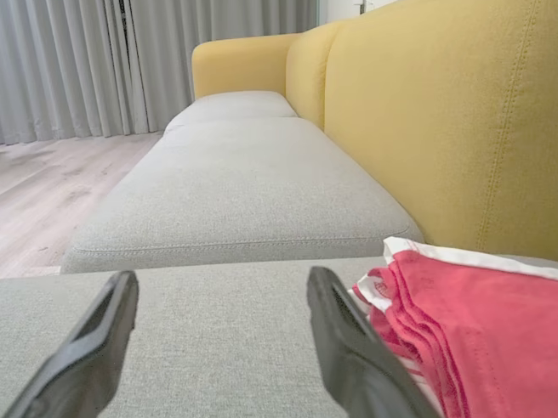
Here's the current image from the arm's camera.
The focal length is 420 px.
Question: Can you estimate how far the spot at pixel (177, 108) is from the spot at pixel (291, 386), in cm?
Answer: 357.8

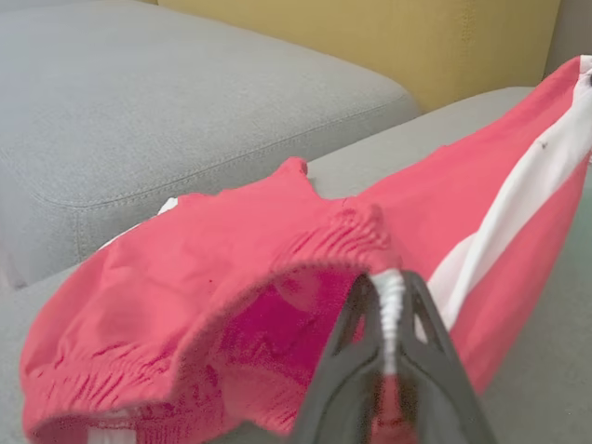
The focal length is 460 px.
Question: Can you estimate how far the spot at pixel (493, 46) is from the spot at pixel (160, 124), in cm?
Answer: 52.4

